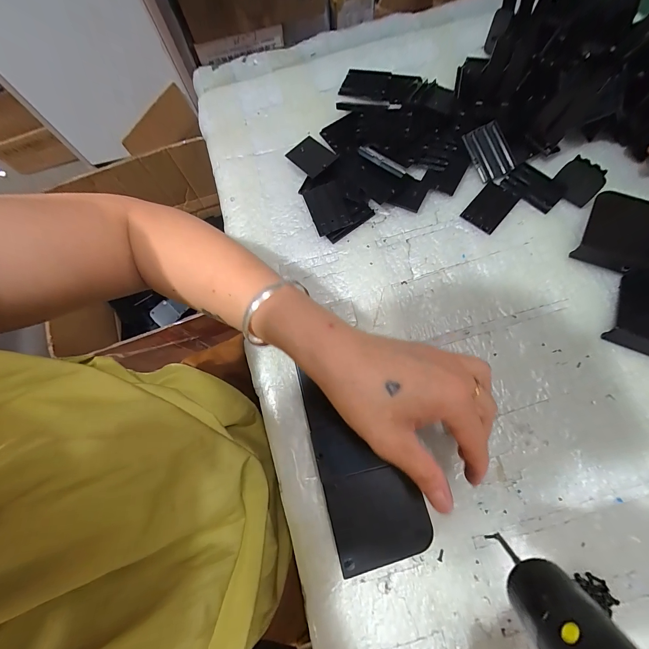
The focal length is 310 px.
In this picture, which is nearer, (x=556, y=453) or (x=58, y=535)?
(x=58, y=535)

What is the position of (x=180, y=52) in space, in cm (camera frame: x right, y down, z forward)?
(-52.6, -99.6, 115.0)

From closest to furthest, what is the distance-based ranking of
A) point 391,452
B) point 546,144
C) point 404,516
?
point 391,452 < point 404,516 < point 546,144

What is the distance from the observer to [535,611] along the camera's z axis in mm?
145

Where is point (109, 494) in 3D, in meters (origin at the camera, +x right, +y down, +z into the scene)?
(-0.108, 0.086, 0.158)

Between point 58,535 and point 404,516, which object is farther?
point 404,516

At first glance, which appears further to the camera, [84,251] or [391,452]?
[84,251]

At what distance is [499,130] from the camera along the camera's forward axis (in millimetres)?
328

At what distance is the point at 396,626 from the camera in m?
0.227

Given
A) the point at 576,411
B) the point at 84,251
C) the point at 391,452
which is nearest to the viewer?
the point at 391,452

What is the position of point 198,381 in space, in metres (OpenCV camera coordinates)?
(-0.156, 0.071, 0.389)

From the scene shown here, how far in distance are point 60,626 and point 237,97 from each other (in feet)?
1.556

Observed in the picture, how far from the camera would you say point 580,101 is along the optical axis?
11.58 inches

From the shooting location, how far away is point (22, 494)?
134 millimetres

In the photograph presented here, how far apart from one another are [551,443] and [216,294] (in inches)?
11.29

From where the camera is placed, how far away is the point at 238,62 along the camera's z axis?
1.320ft

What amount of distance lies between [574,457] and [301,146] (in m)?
0.387

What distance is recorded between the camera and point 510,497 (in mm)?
247

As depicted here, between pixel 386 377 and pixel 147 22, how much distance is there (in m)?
1.373

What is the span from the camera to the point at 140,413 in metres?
0.205

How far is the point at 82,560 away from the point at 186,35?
5.443 feet

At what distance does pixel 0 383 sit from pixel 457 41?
20.91 inches

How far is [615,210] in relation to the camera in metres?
0.289
